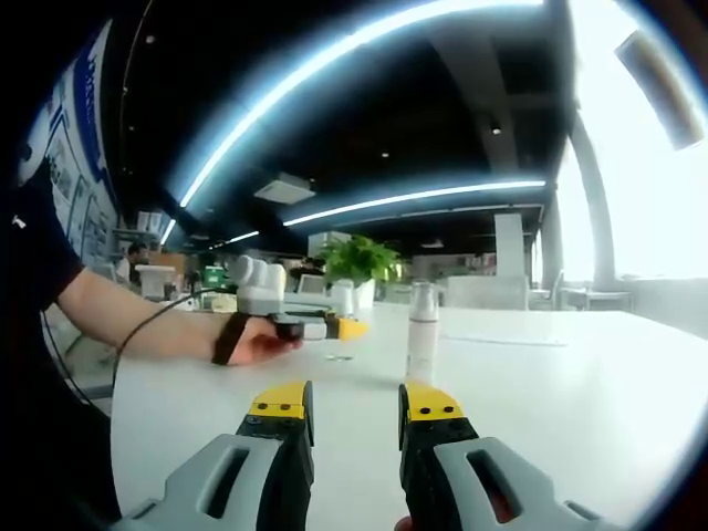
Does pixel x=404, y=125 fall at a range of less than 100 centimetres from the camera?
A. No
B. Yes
A
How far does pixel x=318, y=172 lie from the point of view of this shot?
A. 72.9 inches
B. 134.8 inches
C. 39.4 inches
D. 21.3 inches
B
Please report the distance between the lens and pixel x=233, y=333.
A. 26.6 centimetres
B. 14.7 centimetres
A
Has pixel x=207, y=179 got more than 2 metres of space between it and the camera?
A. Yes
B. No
A
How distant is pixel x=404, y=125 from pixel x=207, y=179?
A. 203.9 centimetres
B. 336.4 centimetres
B
